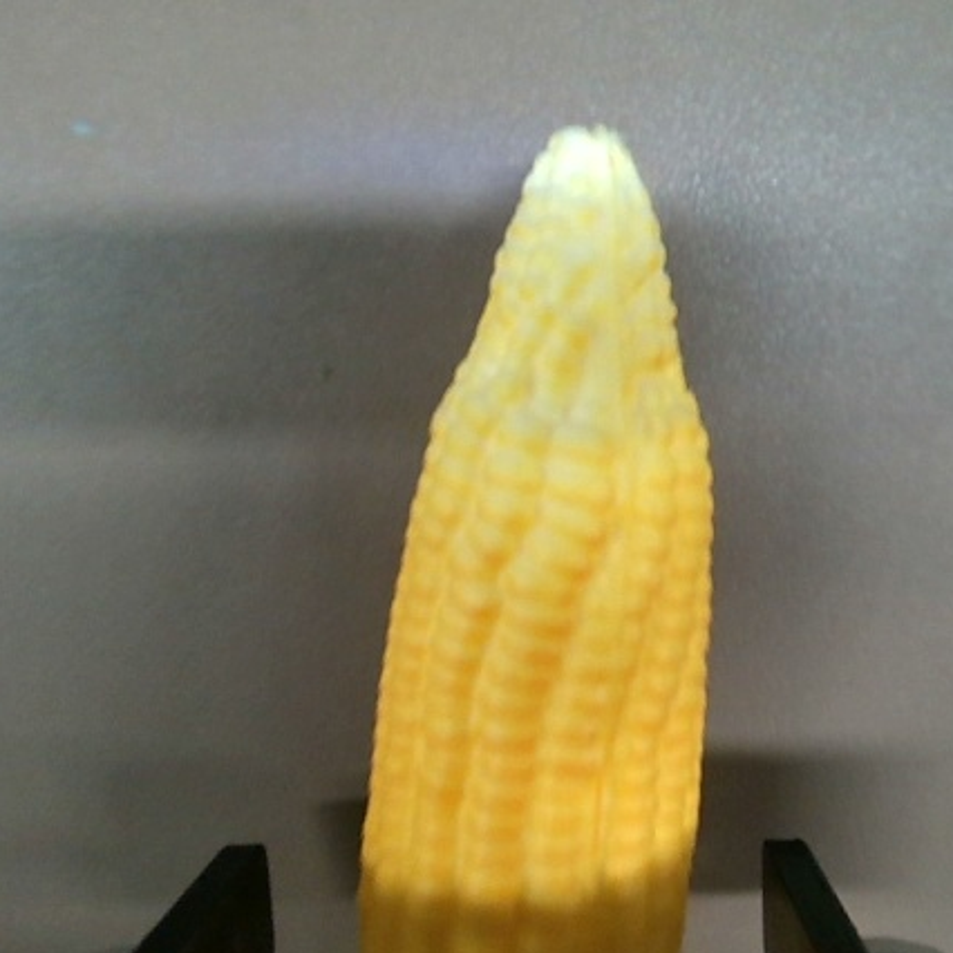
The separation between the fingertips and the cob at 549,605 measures 8 centimeters.
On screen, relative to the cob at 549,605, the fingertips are lower.
